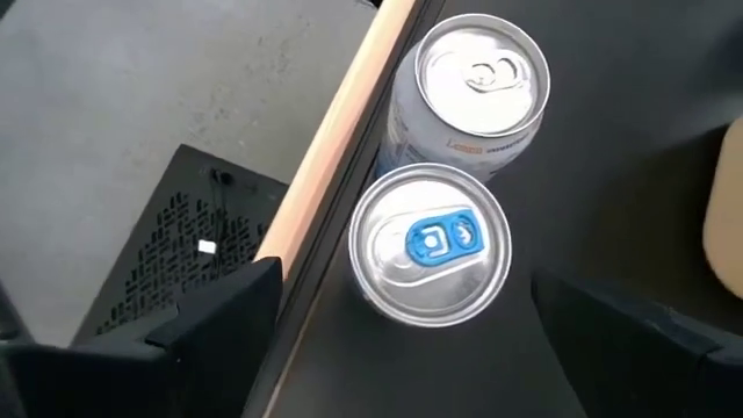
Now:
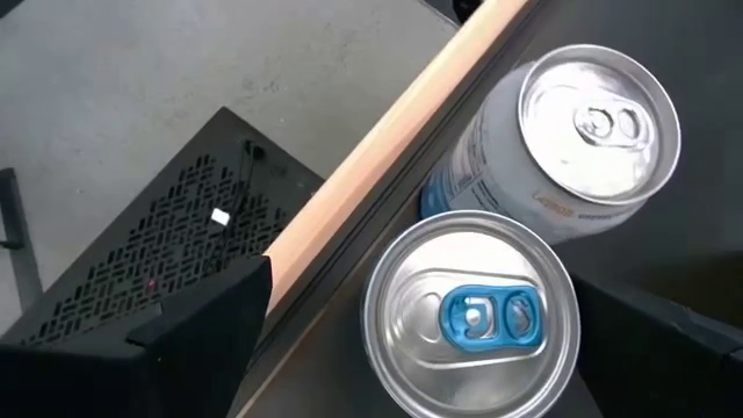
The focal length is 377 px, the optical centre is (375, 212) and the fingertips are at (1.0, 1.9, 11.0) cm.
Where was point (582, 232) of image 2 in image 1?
[495, 164]
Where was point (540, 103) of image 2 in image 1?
[434, 71]
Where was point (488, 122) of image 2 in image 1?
[400, 96]
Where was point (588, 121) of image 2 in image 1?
[474, 75]
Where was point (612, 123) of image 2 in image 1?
[494, 72]
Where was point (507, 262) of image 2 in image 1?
[445, 197]
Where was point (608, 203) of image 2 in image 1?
[507, 134]
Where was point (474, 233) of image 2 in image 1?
[415, 183]
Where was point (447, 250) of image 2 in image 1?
[399, 199]
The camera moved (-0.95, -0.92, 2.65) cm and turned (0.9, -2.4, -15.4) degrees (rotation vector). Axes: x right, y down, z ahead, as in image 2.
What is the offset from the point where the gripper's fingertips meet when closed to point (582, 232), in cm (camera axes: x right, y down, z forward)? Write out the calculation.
In image 1: (495, 164)
Lens distortion: small
With the camera's turn undone = (495, 164) rotated by (-0.9, 2.4, 15.4) degrees = (520, 205)
Shift in x = 520 − 582 = -62 px
Pixels from centre = 520 − 375 = 145 px
Depth = (focal length × move right − pixels from centre × move ahead) / shift = (377 × (-0.95) − 145 × 2.65) / (-62) = (-358.15 − 384.25) / (-62) = -742.4 / (-62) = 12.0 cm
Right of the camera = (x − centre x) × depth / focal length = (582 − 375) × 12.0 / 377 = 6.6 cm
Down from the camera = (y − centre y) × depth / focal length = (232 − 212) × 12.0 / 377 = 0.6 cm
From the fingertips = (right, down, depth) − fingertips = (6.6, 0.6, 12.0) − (1.0, 1.9, 11.0) = (5.6, -1.3, 1.0) cm
Is that point where the fingertips would close? no
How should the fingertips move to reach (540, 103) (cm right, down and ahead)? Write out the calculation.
In image 1: (434, 71)
Lens distortion: small
With the camera's turn undone = (434, 71) rotated by (-0.9, 2.4, 15.4) degrees = (485, 99)
Shift in x = 485 − 540 = -55 px
Pixels from centre = 485 − 375 = 110 px
Depth = (focal length × move right − pixels from centre × move ahead) / shift = (377 × (-0.95) − 110 × 2.65) / (-55) = (-358.15 − 291.5) / (-55) = -649.65 / (-55) = 11.8 cm
Right of the camera = (x − centre x) × depth / focal length = (540 − 375) × 11.8 / 377 = 5.2 cm
Down from the camera = (y − centre y) × depth / focal length = (103 − 212) × 11.8 / 377 = -3.4 cm
From the fingertips = (right, down, depth) − fingertips = (5.2, -3.4, 11.8) − (1.0, 1.9, 11.0) = (4.2, -5.3, 0.8) cm
Is that point where the fingertips would close? no
